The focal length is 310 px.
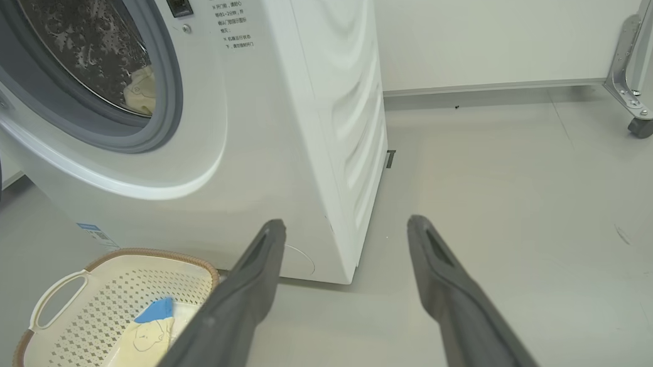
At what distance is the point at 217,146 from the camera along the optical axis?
1.364 ft

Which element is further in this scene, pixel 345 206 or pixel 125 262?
pixel 125 262

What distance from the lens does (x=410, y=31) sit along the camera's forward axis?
833mm

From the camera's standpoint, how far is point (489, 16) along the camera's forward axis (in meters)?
0.77

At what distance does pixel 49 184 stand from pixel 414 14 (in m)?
0.91

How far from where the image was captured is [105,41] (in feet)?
1.73

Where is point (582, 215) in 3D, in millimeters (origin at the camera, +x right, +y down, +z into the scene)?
(514, 64, 574)

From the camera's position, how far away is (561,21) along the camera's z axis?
73.6 centimetres

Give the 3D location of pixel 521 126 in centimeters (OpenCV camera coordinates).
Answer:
(55.1, -16.2, 82.8)

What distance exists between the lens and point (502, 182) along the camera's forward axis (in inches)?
27.10

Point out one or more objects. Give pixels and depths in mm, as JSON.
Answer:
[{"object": "caster", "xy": [641, 126], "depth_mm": 674}, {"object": "cream garment", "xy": [137, 89], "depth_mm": 574}]

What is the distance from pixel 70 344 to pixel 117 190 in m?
0.28

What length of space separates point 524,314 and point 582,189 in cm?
34.9

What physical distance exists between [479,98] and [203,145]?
899 mm

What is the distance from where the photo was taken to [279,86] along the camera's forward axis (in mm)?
311

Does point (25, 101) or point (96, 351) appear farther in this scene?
point (96, 351)

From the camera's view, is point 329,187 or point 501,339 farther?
point 329,187

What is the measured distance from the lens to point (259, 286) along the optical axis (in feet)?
0.27
